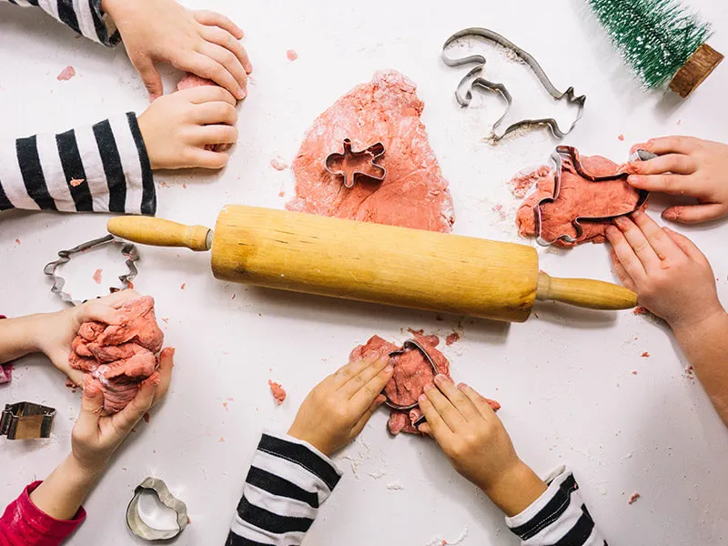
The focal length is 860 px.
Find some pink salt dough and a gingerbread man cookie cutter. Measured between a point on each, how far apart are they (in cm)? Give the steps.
Pink salt dough: pixel (400, 159), depth ≈ 73.4 cm
Gingerbread man cookie cutter: pixel (351, 154), depth ≈ 72.9 cm
Difference in the image plane ≈ 4.2 cm
Depth difference = 73.4 − 72.9 = 0.5 cm
Straight-line distance = √(difference in the image plane² + depth difference²) = √(4.2² + 0.5²) = 4.2 cm
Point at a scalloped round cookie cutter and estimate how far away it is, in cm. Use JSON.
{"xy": [166, 501], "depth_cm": 73.1}
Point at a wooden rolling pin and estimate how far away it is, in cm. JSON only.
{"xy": [374, 263], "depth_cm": 67.6}
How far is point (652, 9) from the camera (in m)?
0.72
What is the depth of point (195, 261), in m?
0.75
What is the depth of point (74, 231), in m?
0.76
